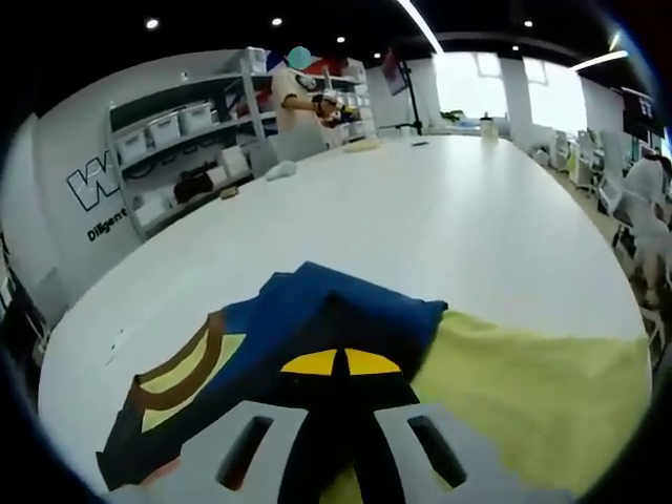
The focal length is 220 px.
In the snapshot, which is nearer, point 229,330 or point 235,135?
point 229,330

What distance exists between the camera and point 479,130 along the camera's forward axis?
207.6cm

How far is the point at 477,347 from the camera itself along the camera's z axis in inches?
4.63

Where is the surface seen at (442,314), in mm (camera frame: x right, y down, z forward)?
(72, 44, 141)

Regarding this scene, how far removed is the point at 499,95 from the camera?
10.183 ft

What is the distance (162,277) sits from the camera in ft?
1.020

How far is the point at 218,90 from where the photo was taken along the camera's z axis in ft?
5.876

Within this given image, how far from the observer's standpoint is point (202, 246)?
38.8 cm

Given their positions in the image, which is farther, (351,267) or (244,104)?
(244,104)

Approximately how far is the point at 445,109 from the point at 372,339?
575.4 cm

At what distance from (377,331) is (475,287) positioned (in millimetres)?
100

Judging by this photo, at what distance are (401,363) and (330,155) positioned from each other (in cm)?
113.6

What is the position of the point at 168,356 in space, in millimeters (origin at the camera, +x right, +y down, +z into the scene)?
(-176, 107, 157)

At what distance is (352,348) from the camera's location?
5.40 inches

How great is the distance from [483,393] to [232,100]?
10.615 feet

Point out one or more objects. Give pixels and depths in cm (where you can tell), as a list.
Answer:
- pale yellow template (536, 389)
- shelves (179, 141): 130.6 cm
- white table (450, 200): 33.2 cm
- person (296, 90): 116.1 cm

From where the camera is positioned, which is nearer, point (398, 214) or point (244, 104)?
point (398, 214)

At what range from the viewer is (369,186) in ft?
1.536
